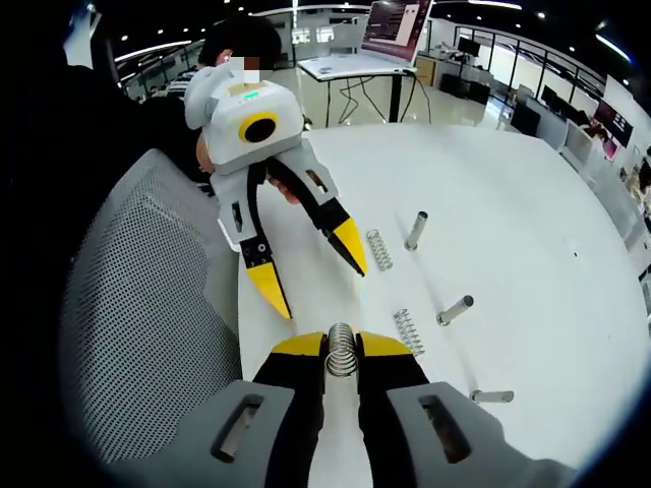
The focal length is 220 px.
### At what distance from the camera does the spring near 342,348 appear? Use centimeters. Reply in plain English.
Seen from the camera, the spring near 342,348 lies at a depth of 11.1 cm.

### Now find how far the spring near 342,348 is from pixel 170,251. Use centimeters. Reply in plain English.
Taking depth into account, pixel 170,251 and the spring near 342,348 are 19.8 cm apart.

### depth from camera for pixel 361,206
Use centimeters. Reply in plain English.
The distance between the camera and pixel 361,206 comes out to 30.6 cm.

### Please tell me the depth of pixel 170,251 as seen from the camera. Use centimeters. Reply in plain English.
Along the camera's viewing axis, pixel 170,251 is 18.2 cm out.

